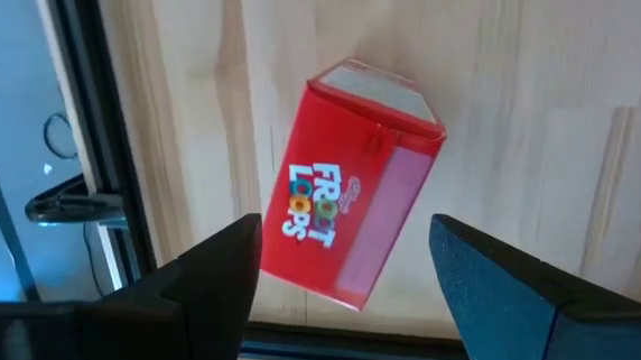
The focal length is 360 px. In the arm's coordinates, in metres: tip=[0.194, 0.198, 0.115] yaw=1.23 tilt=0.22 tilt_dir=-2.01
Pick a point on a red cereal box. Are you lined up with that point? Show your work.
Red cereal box: at (350, 204)
Going straight down, the gripper lands at: (352, 230)
Gap right in the picture ≈ -0.001 m
Gap up in the picture ≈ 0.008 m
Picture right, in the arm's axes = (cos(yaw), sin(yaw)) = (cos(1.23), sin(1.23)) = (0.334, 0.942)
Picture up, in the arm's axes = (-sin(yaw), cos(yaw)) = (-0.942, 0.334)
Move = gap right · picture right + gap up · picture up = -0.001 · (0.334, 0.942) + 0.008 · (-0.942, 0.334) = (-0.008, 0.002) m
New position = tip + move = (0.194, 0.198) + (-0.008, 0.002) = (0.186, 0.200) m
Length of the move = √((-0.008)² + 0.002²) = 0.008 m
Lined up (within 0.02 m)? 0.008 < 0.02, so yes
